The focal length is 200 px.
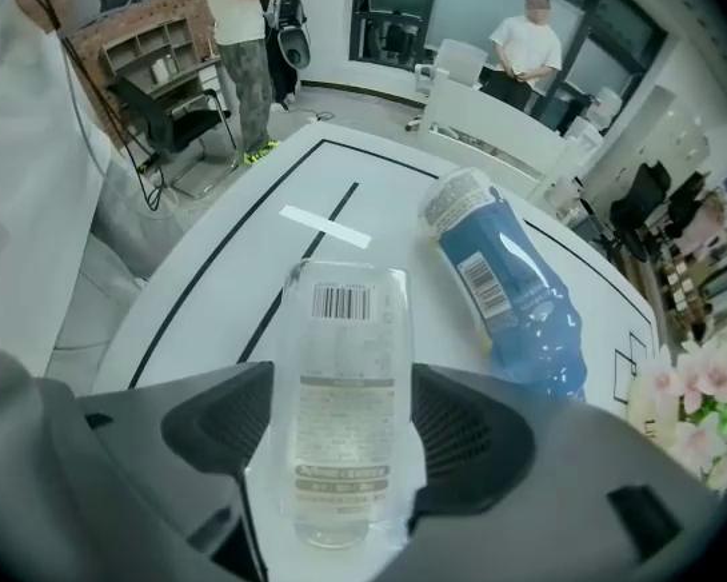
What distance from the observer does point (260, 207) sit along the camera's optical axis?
180mm

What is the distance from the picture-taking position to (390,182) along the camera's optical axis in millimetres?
211

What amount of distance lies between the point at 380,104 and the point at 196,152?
6.927 feet

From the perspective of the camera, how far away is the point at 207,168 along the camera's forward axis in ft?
3.871

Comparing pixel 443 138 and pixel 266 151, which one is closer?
pixel 443 138

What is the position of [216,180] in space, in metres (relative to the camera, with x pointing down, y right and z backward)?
(-0.803, -1.085, -1.126)

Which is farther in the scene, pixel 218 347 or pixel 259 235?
pixel 259 235

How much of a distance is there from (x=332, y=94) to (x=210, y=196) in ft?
7.033

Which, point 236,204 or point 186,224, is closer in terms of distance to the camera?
point 236,204

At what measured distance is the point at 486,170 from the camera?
1.334ft

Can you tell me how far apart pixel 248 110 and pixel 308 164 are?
129.4cm

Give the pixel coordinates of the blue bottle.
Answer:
[508,287]

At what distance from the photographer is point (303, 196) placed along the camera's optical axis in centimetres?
19.1

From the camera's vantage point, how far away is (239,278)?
0.153 m

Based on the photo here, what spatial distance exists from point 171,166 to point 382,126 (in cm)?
209.5

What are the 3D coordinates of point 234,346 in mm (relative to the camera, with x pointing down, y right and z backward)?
(45, -98, -135)

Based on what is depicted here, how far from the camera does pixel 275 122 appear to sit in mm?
1499

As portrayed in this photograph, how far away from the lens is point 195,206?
3.451 feet
